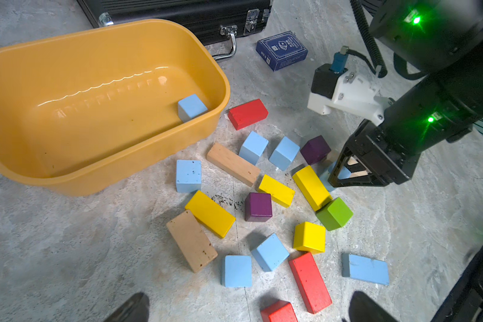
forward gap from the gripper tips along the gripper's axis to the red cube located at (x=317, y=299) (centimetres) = 9.5
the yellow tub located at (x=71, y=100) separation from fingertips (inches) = 13.0
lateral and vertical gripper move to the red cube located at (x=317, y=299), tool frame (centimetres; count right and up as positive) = 8.2, -13.8
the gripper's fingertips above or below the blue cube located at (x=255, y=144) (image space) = below
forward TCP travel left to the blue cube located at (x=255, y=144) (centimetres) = 21.4
